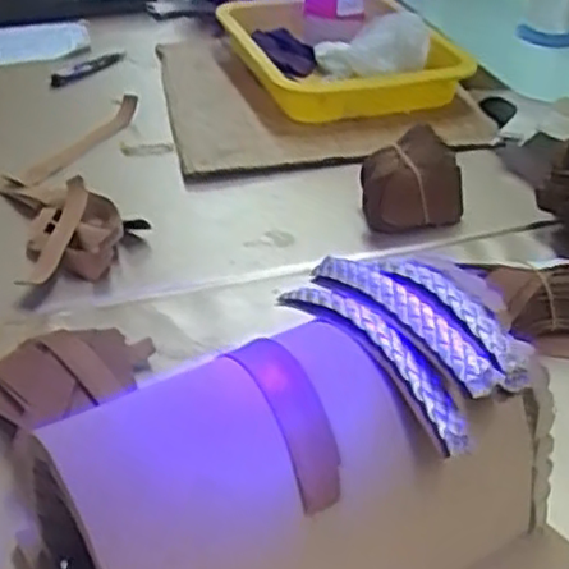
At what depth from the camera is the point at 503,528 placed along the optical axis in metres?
0.362

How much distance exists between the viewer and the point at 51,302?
1.825 feet

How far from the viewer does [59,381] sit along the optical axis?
0.458 meters

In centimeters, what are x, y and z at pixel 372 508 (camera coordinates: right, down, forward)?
(3.4, 8.7, 32.3)

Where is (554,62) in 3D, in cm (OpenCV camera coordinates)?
(24.7, -20.3, 78.3)

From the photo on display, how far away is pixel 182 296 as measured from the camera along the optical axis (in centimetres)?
55.3

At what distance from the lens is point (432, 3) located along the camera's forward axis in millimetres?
894

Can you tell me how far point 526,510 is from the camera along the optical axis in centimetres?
36.9

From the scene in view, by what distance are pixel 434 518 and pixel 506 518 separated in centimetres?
4.3

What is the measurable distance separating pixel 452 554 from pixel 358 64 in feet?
1.762

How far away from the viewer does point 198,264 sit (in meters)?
0.597

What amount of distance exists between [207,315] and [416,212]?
176 mm

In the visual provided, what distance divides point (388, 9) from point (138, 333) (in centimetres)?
45.1

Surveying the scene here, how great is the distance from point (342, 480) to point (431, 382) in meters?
0.051

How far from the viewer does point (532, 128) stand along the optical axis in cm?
68.2

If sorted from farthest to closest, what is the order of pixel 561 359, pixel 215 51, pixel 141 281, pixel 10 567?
pixel 215 51
pixel 141 281
pixel 561 359
pixel 10 567

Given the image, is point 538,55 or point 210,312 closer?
point 210,312

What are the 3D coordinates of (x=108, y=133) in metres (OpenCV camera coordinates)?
(-0.153, -0.130, 0.763)

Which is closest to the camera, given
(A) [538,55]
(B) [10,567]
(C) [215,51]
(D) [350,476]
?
(D) [350,476]

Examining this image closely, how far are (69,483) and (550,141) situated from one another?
1.657 ft

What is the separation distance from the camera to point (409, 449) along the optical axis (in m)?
0.326

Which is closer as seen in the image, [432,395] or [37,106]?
[432,395]
